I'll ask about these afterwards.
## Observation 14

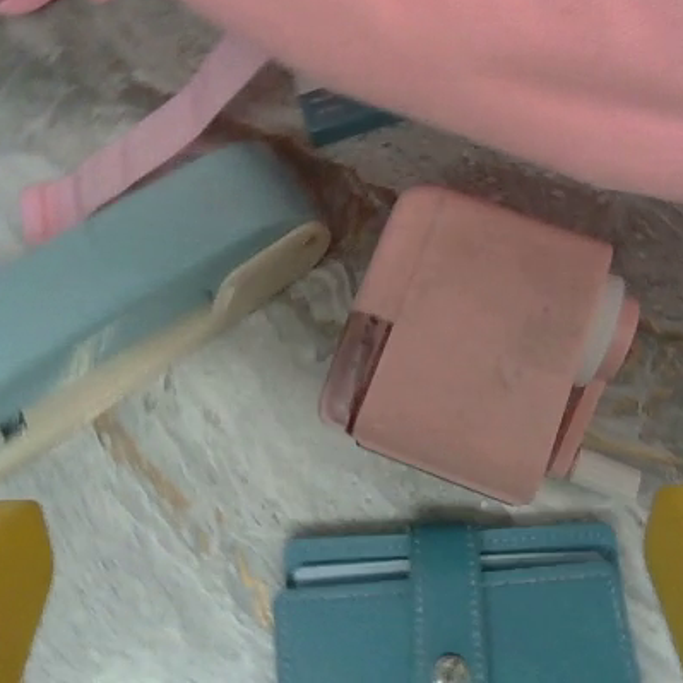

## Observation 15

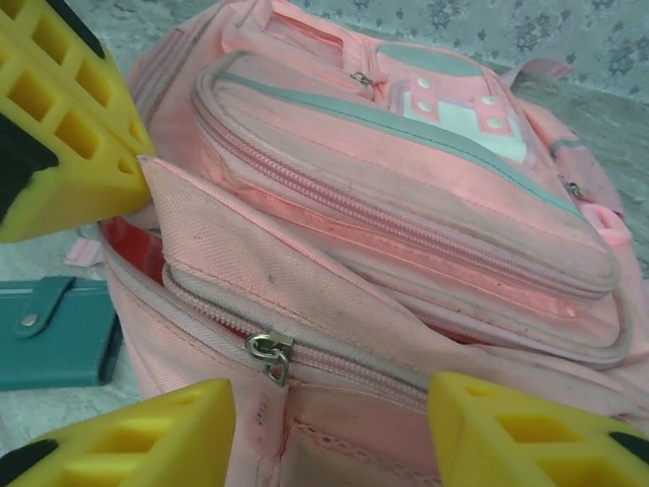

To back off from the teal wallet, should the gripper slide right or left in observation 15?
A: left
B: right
B
